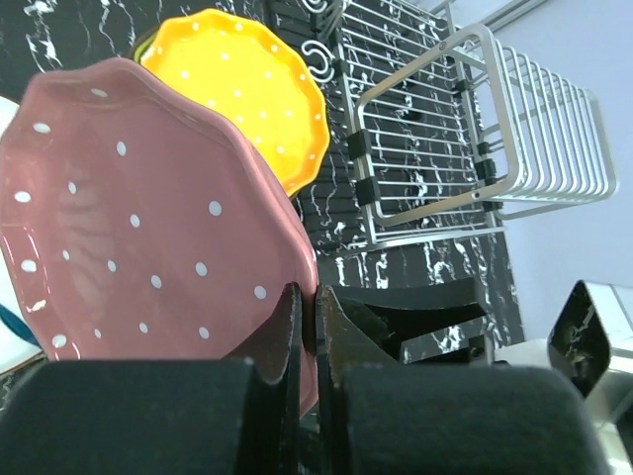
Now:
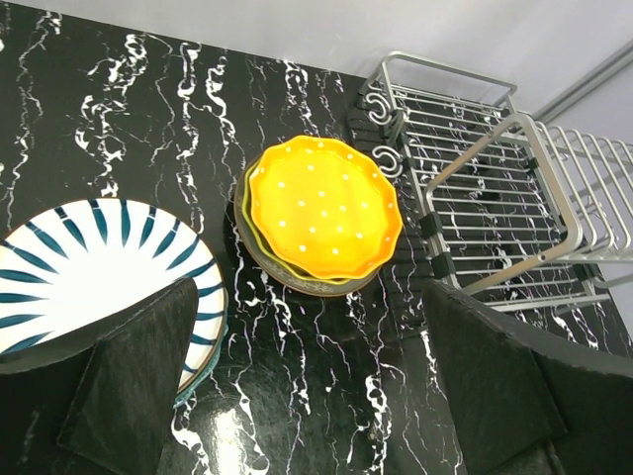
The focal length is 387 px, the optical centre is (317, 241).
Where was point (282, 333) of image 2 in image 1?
hidden
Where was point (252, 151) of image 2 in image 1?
[144, 22]
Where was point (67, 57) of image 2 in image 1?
out of view
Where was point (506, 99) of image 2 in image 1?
[446, 7]
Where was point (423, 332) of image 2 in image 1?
[339, 259]
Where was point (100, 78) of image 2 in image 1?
out of view
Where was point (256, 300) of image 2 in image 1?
hidden
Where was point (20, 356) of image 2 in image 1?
on the gripper
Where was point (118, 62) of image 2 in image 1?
out of view
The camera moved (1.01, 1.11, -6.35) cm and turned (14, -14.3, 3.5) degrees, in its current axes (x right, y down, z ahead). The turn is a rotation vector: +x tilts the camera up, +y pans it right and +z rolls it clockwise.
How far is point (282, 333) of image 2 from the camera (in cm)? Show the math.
Same point in image 1: hidden, so can't triangulate
Depth by eye ≈ 44.7 cm
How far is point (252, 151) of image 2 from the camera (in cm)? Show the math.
Same point in image 1: (144, 22)
Lens distortion: small
Corrected for the turn = (144, 22) rotated by (-14, 14.3, -3.5) degrees = (253, 151)
Parallax in x = 253 - 252 = 1 px, too small to triangulate
Depth by eye ≈ 53.1 cm
